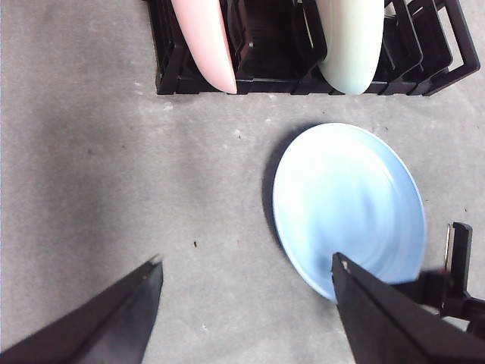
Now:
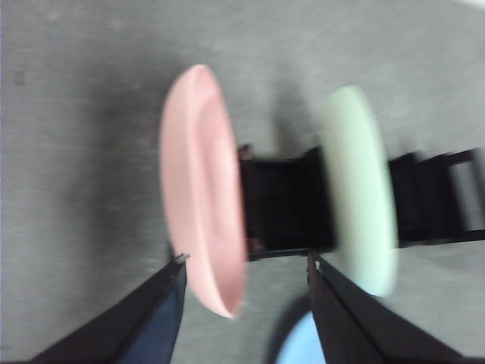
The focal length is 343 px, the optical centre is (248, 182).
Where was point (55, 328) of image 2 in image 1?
[44, 139]
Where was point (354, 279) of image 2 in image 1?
[348, 60]
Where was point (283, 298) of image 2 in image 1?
[277, 131]
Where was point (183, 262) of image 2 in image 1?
on the gripper
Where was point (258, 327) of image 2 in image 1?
[255, 154]
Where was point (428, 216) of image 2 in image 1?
[410, 46]
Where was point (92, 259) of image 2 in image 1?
[75, 77]
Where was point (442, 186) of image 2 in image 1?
[420, 28]
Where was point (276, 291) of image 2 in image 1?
[269, 124]
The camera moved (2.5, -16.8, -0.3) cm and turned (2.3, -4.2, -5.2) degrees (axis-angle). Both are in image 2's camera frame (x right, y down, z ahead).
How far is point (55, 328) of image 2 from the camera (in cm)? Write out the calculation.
Same point in image 1: (44, 139)
Lens distortion: small
Without the rotation = (44, 139) rotated by (-2.3, 4.2, 5.2) degrees = (81, 138)
Parallax in y = 138 - 328 = -190 px
Pixels from centre = 138 - 182 = -44 px
Depth = (focal length * move down - pixels from centre * move ahead) / parallax = (343 * (-16.8) - (-44) * (-0.3)) / (-190) = (-5762.4 - 13.2) / (-190) = -5775.6 / (-190) = 30.4 cm
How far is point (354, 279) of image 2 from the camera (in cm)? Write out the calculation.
Same point in image 1: (348, 60)
Lens distortion: small
Without the rotation = (348, 60) rotated by (-2.3, 4.2, 5.2) degrees = (385, 83)
Parallax in y = 83 - 279 = -196 px
Pixels from centre = 83 - 182 = -99 px
Depth = (focal length * move down - pixels from centre * move ahead) / parallax = (343 * (-16.8) - (-99) * (-0.3)) / (-196) = (-5762.4 - 29.7) / (-196) = -5792.1 / (-196) = 29.6 cm
